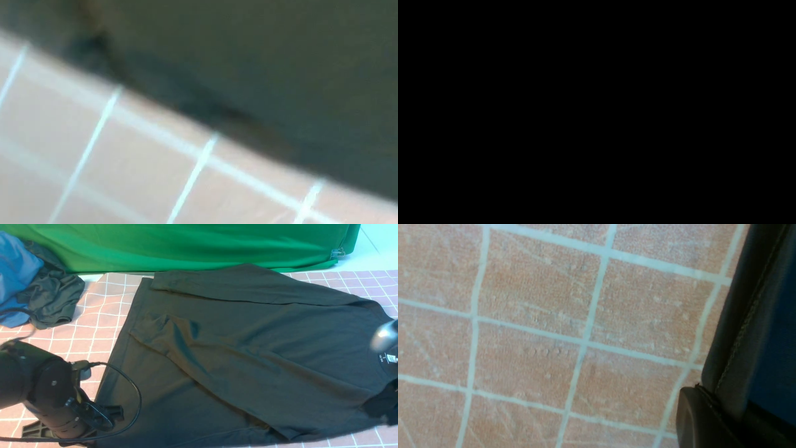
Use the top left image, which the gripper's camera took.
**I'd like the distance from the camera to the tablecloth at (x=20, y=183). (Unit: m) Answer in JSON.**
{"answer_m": 0.269}

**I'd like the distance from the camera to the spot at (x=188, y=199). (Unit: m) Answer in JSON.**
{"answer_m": 0.258}

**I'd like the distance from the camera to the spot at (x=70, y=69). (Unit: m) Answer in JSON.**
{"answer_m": 0.270}

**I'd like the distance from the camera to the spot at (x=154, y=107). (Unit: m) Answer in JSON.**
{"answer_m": 0.263}

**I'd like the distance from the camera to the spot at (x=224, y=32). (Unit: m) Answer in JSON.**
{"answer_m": 0.262}

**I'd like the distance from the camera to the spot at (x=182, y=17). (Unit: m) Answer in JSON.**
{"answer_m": 0.265}

